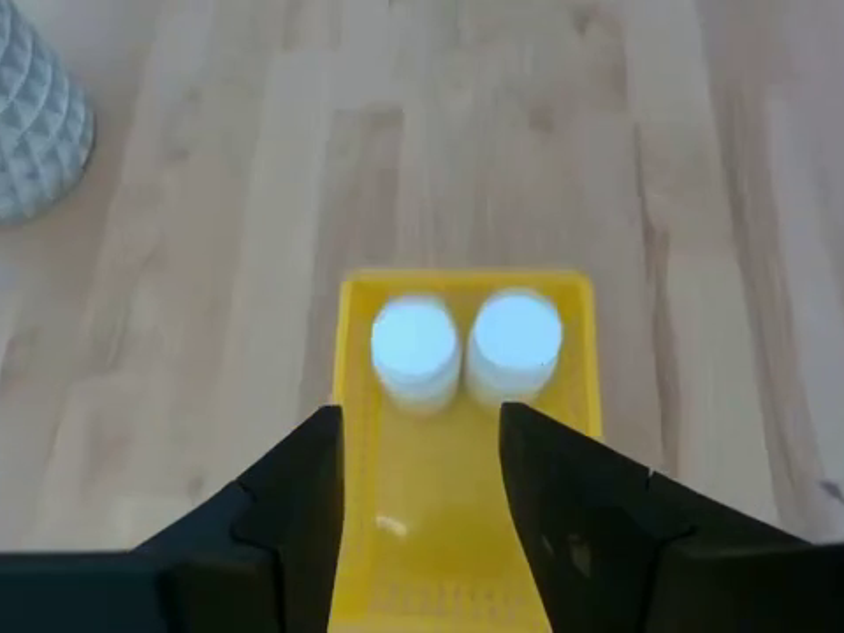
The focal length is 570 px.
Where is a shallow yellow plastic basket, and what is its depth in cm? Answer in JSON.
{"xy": [433, 565], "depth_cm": 27.4}
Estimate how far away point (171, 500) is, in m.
0.302
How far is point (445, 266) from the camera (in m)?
0.327
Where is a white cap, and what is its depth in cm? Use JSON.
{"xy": [417, 350], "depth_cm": 23.5}
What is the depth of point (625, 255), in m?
0.315
